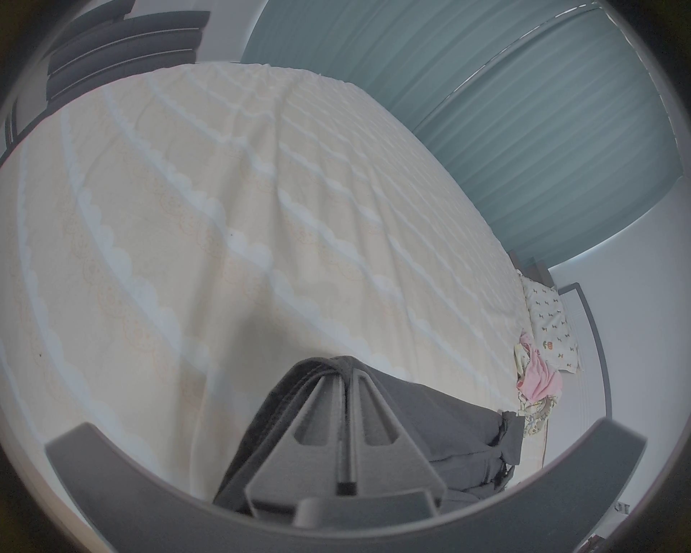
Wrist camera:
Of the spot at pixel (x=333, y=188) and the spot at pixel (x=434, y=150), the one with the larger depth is the spot at pixel (x=434, y=150).
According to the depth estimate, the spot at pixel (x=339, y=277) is 16.5 centimetres from the camera.
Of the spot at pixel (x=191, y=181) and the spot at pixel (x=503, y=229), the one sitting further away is the spot at pixel (x=503, y=229).
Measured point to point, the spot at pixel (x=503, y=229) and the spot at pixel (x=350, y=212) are 167.6 centimetres apart.
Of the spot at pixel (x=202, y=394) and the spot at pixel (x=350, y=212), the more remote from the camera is the spot at pixel (x=350, y=212).
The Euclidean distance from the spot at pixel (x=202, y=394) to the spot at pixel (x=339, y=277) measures 13.3 centimetres.
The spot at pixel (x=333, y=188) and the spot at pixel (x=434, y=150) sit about 133.6 centimetres from each other.
